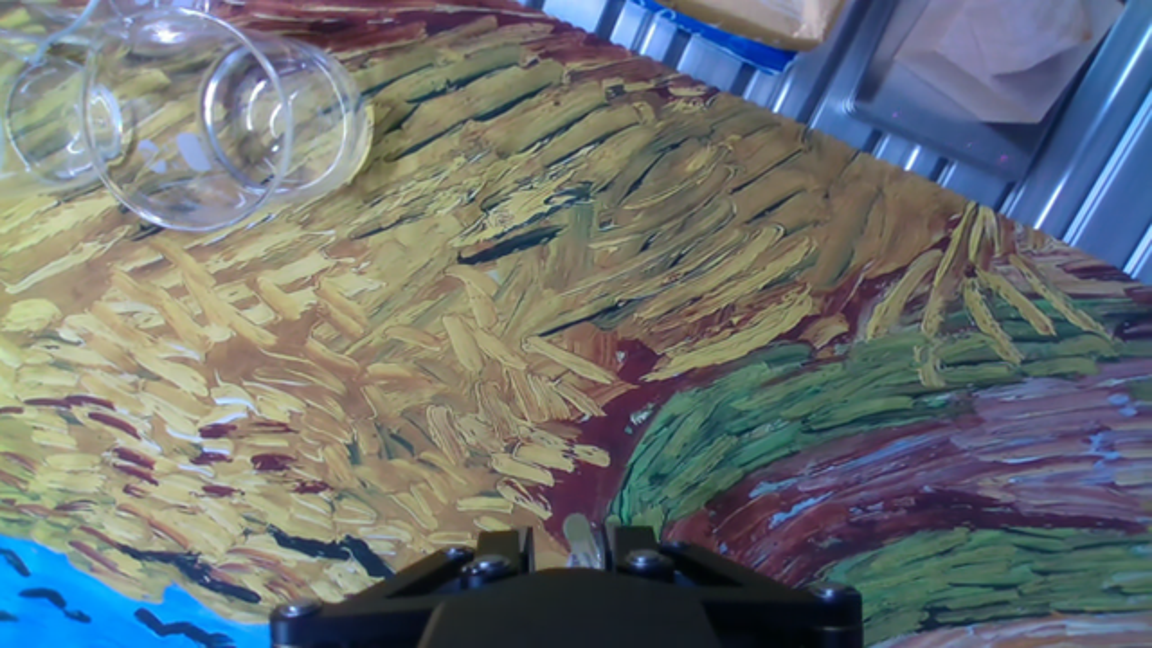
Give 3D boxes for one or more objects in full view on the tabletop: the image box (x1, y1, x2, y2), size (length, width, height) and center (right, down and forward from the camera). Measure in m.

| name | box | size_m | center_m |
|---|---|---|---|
| clear glass cup | [81, 9, 369, 230] | [0.155, 0.100, 0.107] | [-0.196, -0.106, 0.407] |

